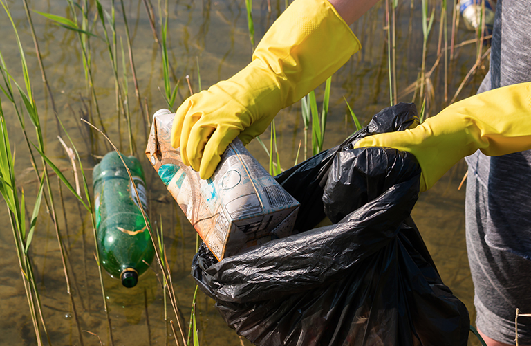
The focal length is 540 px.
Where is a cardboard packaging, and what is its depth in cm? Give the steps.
Position in the image: (223, 194)
Endpoints: (148, 141), (283, 237)
Size in pixels = √((283 - 148)² + (237 - 141)²) = 166 px
Physical size ≈ 20.6 cm
Distance from the camera = focal length · physical size / size in pixels = 540 · 20.6 / 166 = 67.0 cm
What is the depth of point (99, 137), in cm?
139.0
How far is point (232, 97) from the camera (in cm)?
75.0
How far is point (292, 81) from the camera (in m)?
0.792
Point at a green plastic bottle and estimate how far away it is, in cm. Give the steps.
Position in the image: (121, 218)
Endpoints: (114, 151), (129, 287)
Size in pixels = √((129 - 114)² + (287 - 151)²) = 137 px
Physical size ≈ 26.6 cm
Distance from the camera = focal length · physical size / size in pixels = 540 · 26.6 / 137 = 104.8 cm
